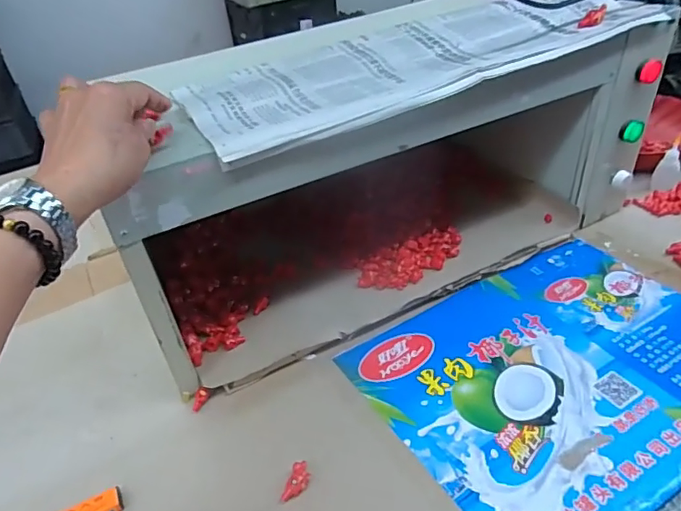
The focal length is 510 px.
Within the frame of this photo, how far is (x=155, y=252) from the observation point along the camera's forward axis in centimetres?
65.8

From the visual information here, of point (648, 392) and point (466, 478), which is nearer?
point (466, 478)

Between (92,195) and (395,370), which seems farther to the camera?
(395,370)

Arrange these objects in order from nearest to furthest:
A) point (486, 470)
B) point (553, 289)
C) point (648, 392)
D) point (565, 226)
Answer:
point (486, 470)
point (648, 392)
point (553, 289)
point (565, 226)

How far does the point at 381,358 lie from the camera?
0.586m

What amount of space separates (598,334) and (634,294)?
3.61 inches

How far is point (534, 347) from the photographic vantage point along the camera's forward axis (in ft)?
1.914

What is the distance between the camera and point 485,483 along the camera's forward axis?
0.463 metres

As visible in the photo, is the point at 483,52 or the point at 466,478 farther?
the point at 483,52

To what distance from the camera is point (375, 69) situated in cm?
53.3

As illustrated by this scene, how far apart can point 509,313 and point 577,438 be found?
0.567 ft

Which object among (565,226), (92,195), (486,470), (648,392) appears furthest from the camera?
(565,226)

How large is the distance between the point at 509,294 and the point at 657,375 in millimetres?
177

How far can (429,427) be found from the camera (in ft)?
1.676

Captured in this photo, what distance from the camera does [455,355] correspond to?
584 millimetres

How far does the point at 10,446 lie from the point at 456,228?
0.600m

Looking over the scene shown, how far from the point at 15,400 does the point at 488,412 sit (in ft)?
1.708

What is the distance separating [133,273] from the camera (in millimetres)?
457

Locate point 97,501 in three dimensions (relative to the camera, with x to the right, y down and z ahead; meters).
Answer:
(-0.226, 0.228, 0.460)

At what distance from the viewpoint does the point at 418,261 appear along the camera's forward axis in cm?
68.0

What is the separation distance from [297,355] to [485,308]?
23.8 centimetres

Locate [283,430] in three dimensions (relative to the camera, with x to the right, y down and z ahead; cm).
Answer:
(-5.9, 17.9, 51.6)

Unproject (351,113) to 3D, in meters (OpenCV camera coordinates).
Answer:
(0.009, -0.131, 0.471)
